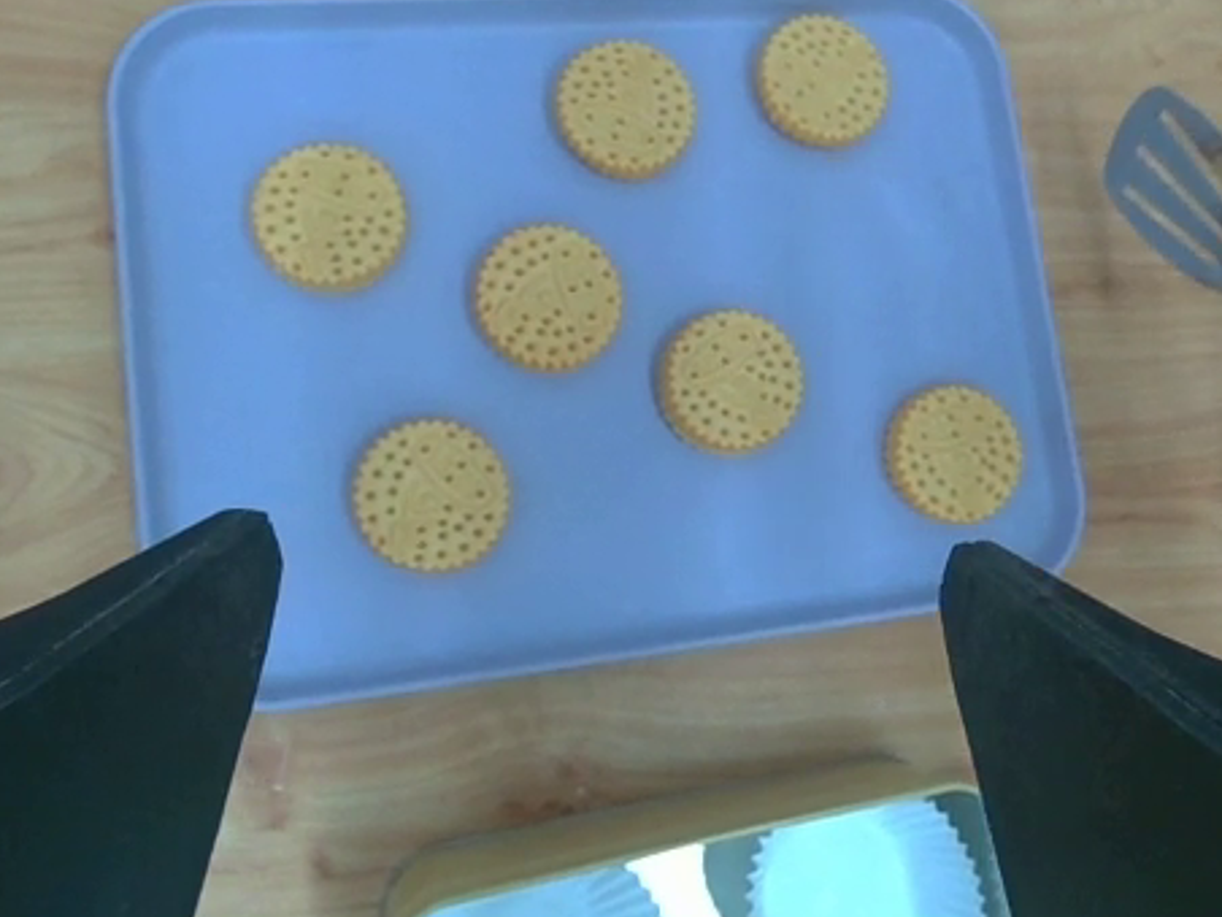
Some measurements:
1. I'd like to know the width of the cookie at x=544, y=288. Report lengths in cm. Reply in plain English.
Somewhere near 4.7 cm.
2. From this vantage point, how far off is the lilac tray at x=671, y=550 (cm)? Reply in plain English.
It's roughly 38.0 cm from the lens.
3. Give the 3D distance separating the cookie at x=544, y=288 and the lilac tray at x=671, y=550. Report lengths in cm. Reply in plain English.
About 9.5 cm apart.
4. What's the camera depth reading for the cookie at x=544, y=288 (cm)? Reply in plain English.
It's roughly 37.9 cm from the lens.
